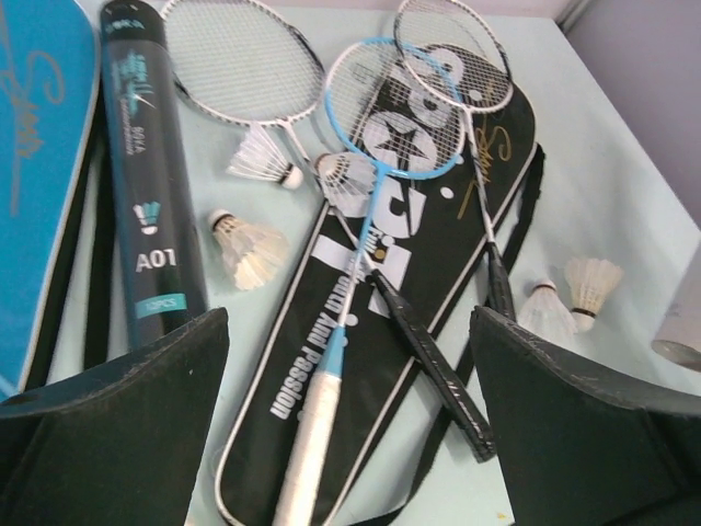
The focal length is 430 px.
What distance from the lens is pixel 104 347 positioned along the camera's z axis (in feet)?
1.16

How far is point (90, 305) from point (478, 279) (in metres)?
0.40

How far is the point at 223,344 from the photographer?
0.14 meters

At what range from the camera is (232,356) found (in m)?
0.38

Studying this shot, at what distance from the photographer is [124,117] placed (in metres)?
0.39

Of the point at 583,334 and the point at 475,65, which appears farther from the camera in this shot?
the point at 475,65

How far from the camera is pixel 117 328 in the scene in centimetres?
36.4

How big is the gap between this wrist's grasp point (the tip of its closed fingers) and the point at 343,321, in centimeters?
25.5

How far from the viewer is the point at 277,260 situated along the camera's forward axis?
0.41 metres

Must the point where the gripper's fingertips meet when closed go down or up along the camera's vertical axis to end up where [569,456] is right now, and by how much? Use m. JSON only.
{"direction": "down", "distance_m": 0.019}

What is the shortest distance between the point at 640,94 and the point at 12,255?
0.96 m

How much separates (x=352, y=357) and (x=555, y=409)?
1.072 feet

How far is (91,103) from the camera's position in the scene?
42.6cm

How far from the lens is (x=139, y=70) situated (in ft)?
1.33

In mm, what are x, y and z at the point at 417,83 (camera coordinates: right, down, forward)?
(89, -255, 597)

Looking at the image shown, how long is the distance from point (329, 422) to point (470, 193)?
0.34 metres

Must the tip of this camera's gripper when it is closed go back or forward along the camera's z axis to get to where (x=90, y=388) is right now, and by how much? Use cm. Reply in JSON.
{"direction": "back", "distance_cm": 6.9}

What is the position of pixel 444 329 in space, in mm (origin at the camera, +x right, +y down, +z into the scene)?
(97, 68, 463)

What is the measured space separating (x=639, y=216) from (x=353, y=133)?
46.2cm

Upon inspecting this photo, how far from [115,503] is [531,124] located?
0.68 m

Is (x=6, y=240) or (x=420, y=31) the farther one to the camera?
(x=420, y=31)

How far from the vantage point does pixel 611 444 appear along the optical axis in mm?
68

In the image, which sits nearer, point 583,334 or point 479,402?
point 479,402

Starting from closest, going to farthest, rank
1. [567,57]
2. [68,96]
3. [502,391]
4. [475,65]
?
[502,391] → [68,96] → [475,65] → [567,57]

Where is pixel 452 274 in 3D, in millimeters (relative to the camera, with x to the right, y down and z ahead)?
(111, 9, 484)

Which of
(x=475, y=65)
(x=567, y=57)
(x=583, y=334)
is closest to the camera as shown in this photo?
(x=583, y=334)

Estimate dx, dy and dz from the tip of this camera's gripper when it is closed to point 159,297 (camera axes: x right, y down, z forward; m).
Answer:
(-0.147, 0.006, 0.177)
